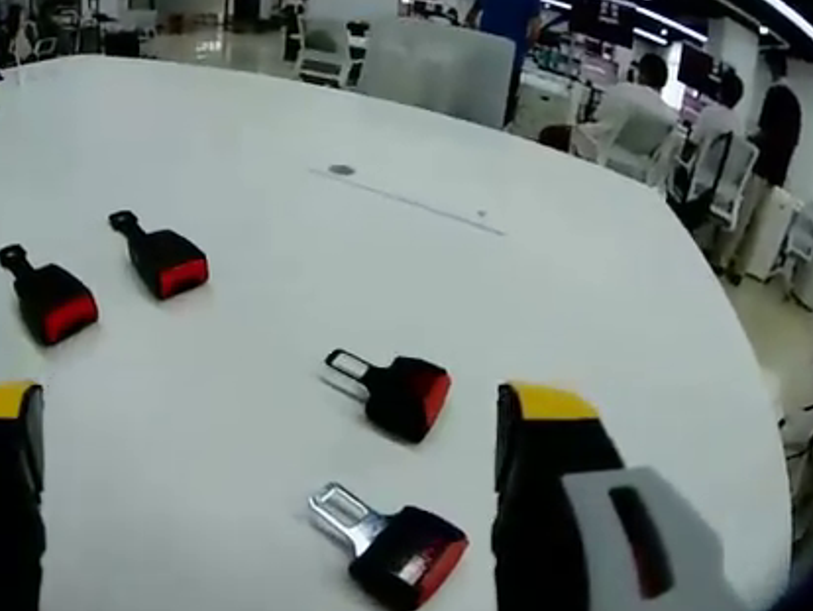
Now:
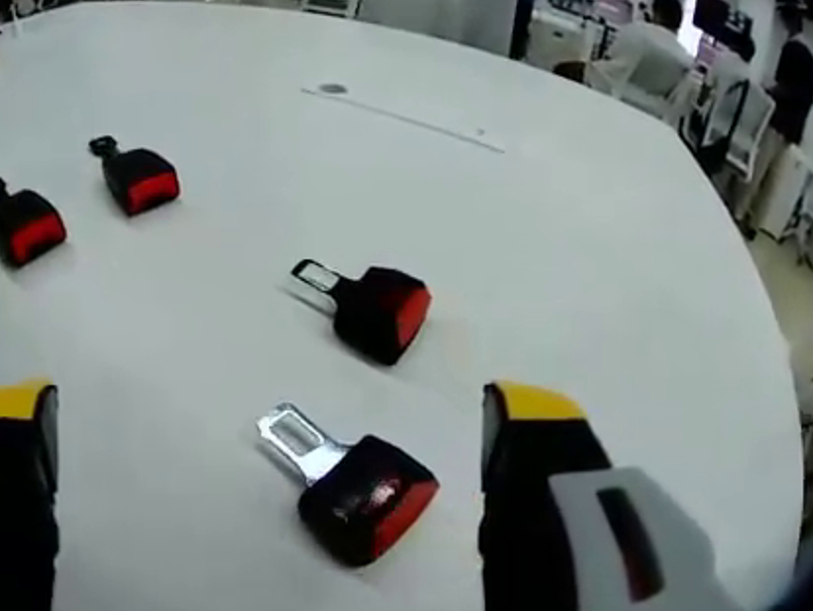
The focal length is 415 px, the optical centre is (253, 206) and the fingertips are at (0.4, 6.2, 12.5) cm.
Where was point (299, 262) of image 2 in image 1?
[331, 352]
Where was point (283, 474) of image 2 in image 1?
[335, 545]
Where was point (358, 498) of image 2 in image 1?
[402, 558]
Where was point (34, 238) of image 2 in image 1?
[67, 318]
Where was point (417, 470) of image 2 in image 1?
[451, 531]
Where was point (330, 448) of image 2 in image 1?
[374, 520]
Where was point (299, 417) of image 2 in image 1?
[346, 494]
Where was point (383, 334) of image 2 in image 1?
[412, 417]
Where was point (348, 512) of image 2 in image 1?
[396, 571]
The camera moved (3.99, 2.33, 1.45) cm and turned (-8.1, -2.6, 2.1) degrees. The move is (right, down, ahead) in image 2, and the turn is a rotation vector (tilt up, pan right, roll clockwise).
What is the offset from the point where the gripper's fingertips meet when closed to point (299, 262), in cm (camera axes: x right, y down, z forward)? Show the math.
Same point in image 1: (331, 352)
Lens distortion: too large to triangulate
Depth ≈ 26.5 cm
Right of the camera = (x - centre x) · depth / focal length = (299 - 253) · 26.5 / 415 = 2.9 cm
Down from the camera = (y - centre y) · depth / focal length = (262 - 206) · 26.5 / 415 = 3.6 cm
From the fingertips = (right, down, depth) - fingertips = (2.9, 3.6, 26.5) - (0.4, 6.2, 12.5) = (2.5, -2.6, 14.0) cm
Between the fingers? no
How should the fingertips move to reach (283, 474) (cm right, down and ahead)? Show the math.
Same point in image 1: (335, 545)
Lens distortion: too large to triangulate
Depth ≈ 16.4 cm
Right of the camera ≈ 1.4 cm
Down from the camera ≈ 12.5 cm
From the fingertips = (right, down, depth) - fingertips = (1.4, 12.5, 16.4) - (0.4, 6.2, 12.5) = (1.0, 6.3, 3.9) cm
Between the fingers? no
